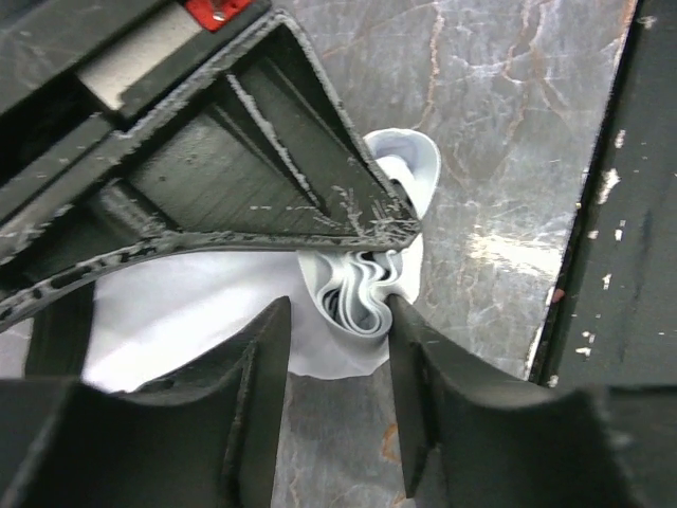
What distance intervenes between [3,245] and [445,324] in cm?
13.2

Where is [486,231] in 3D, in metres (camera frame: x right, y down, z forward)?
(0.054, -0.009, 0.157)

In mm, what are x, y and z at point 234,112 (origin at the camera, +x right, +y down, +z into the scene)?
(-28, -37, 106)

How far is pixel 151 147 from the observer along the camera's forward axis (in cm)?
9.3

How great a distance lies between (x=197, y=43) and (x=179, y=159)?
0.026 meters

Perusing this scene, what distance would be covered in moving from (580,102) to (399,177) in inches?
2.98

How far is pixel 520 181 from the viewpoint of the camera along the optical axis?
0.156 meters

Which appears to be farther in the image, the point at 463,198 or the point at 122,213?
the point at 463,198

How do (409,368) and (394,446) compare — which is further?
(394,446)

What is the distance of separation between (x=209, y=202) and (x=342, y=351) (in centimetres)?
8.0

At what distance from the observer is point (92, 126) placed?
0.083m

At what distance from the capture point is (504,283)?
15.3 cm

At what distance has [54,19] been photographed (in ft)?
0.247

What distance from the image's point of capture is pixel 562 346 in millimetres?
144

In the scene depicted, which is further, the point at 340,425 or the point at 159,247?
the point at 340,425

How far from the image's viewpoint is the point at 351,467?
0.158 m

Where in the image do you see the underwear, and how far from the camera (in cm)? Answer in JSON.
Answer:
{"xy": [191, 319], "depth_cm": 16.5}

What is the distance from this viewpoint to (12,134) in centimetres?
8.1
